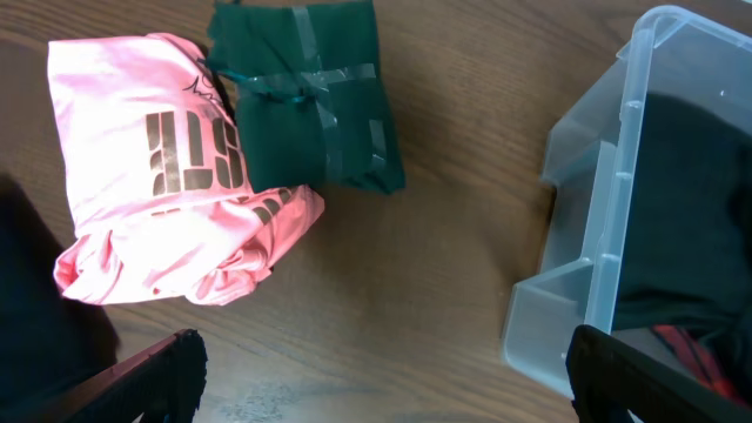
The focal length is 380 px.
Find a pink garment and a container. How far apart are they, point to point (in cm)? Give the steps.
Pink garment: pixel (181, 235), depth ≈ 26.2 cm
Container: pixel (685, 58), depth ≈ 27.4 cm
Offset in the image plane ≈ 38.1 cm
Depth offset = 27.4 − 26.2 = 1.2 cm
Straight-line distance = √(offset in the image plane² + depth offset²) = √(38.1² + 1.2²) = 38.1 cm
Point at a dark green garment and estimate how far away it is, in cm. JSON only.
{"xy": [299, 153], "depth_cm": 27.8}
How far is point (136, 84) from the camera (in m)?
0.279
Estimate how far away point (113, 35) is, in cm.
33.0
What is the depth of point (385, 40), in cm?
37.2
